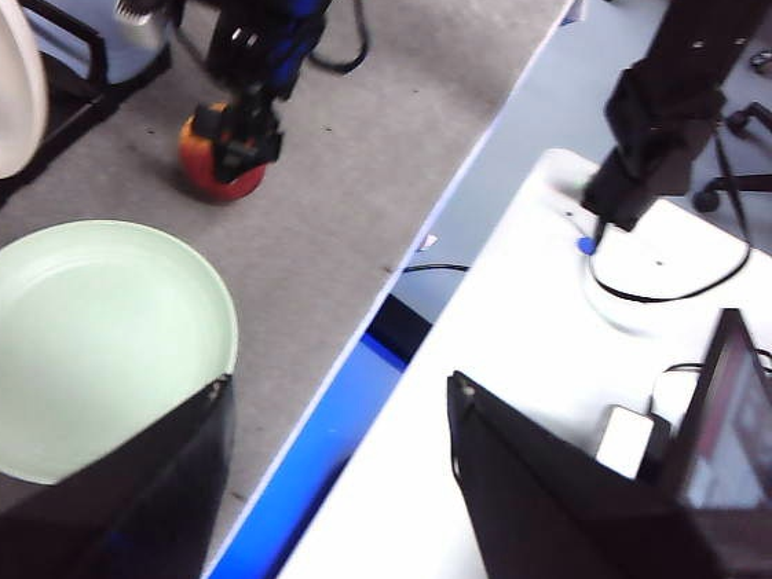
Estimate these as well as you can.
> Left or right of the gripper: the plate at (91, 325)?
Should be left.
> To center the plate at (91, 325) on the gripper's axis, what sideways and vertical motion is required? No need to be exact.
Move 19 cm left and 13 cm down.
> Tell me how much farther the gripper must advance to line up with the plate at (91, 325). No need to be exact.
32 cm more.
